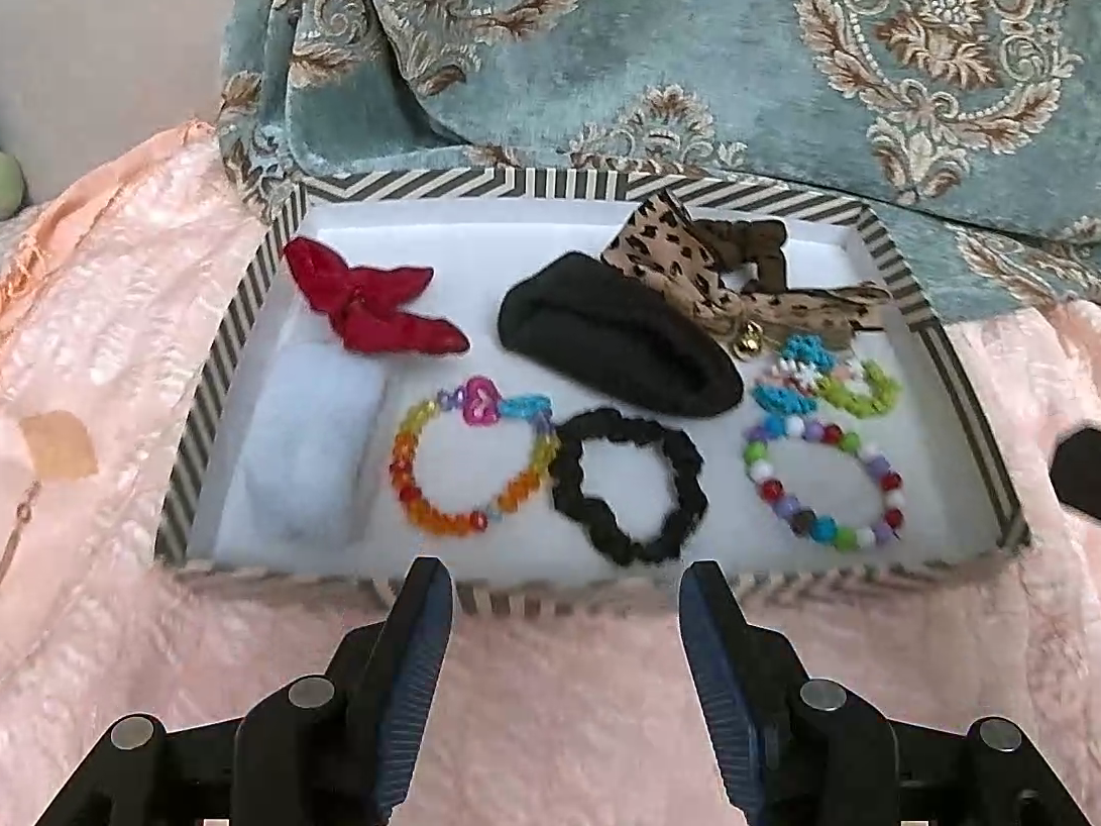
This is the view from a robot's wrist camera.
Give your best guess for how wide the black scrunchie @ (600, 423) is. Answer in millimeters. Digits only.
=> 57
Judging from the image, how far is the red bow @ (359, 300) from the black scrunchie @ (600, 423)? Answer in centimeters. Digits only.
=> 10.8
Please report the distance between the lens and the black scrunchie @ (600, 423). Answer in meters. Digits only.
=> 0.250
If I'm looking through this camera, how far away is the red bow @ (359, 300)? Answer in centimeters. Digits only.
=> 23.0
